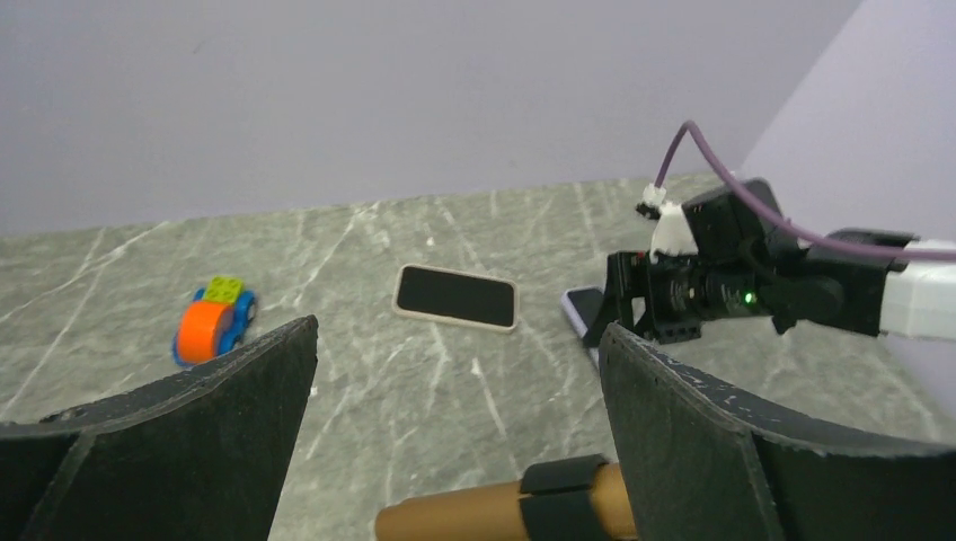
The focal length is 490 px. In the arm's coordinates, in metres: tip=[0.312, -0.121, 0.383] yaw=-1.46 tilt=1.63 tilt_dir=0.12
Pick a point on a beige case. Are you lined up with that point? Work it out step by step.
Beige case: at (403, 312)
Going straight down, the gripper lands at: (402, 520)
Gap right in the picture ≈ -0.017 m
Gap up in the picture ≈ 0.267 m
Picture right, in the arm's axes = (cos(yaw), sin(yaw)) = (cos(-1.46), sin(-1.46)) = (0.111, -0.994)
Picture up, in the arm's axes = (-sin(yaw), cos(yaw)) = (0.994, 0.111)
Move = gap right × picture right + gap up × picture up = -0.017 × (0.111, -0.994) + 0.267 × (0.994, 0.111) = (0.264, 0.047) m
Target = tip + move = (0.312, -0.121) + (0.264, 0.047) = (0.576, -0.074) m
Length of the move = √(0.264² + 0.047²) = 0.268 m
Lined up (within 0.02 m)? 0.268 ≥ 0.02, so no
